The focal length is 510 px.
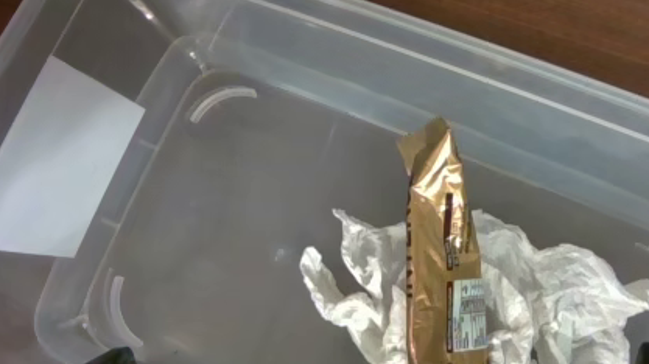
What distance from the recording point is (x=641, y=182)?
206 mm

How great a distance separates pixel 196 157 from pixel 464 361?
0.176 meters

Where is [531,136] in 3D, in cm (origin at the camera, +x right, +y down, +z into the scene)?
(9.1, -2.0, 21.4)

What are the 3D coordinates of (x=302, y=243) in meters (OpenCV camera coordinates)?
(-0.011, 0.032, 0.265)

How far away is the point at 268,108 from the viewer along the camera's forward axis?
285 mm

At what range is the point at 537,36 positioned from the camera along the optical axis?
26.9 centimetres

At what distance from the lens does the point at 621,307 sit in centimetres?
20.8

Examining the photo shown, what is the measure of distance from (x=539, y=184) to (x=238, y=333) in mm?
171

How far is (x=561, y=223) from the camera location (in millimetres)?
239

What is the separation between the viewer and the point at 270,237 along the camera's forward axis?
0.270m

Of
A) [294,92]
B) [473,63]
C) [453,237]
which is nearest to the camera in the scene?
[473,63]

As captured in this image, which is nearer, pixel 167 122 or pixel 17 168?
pixel 17 168

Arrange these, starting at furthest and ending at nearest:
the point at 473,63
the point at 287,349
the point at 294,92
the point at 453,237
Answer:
the point at 294,92
the point at 287,349
the point at 453,237
the point at 473,63

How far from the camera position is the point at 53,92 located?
223 millimetres

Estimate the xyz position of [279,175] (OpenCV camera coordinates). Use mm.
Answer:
(-23, -4, 276)

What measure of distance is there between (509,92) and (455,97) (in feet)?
0.118

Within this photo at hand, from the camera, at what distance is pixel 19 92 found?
211mm

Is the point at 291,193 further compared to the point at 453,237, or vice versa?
the point at 291,193

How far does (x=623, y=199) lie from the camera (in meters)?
0.230

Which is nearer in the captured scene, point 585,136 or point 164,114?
point 585,136

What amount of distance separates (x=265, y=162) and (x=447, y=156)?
110 millimetres

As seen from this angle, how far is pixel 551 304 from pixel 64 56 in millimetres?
233
